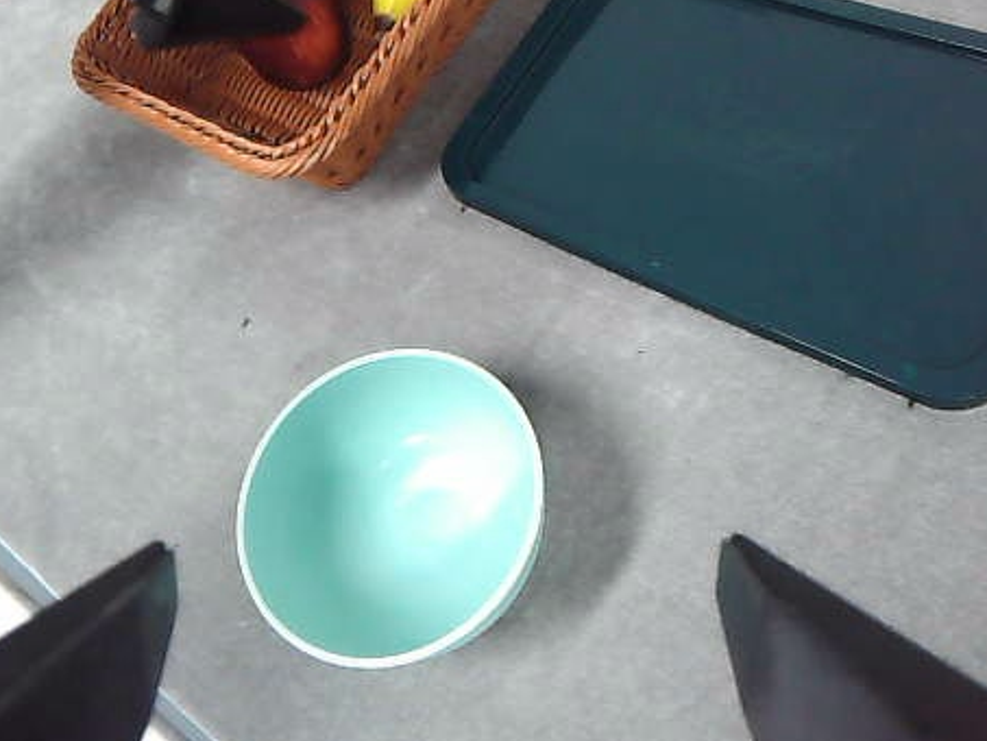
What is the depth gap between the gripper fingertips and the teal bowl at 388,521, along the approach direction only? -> around 24.8 cm
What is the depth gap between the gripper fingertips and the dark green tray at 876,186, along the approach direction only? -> around 29.2 cm
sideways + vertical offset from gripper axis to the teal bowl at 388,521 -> 2.5 cm to the left, then 14.8 cm down
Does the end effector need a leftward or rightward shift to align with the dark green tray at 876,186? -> right
